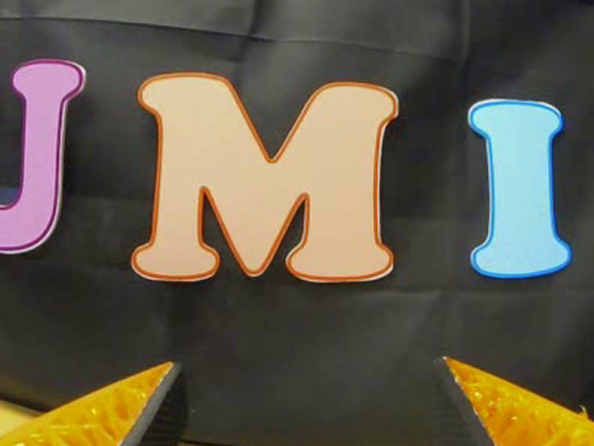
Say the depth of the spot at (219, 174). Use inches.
25.7 inches
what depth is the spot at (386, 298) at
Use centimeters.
67.7 centimeters
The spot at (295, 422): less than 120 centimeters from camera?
yes
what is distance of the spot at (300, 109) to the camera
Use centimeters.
67.0 centimeters
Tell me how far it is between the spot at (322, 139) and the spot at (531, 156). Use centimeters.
33.1 centimeters
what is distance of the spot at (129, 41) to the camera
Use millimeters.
635 millimeters
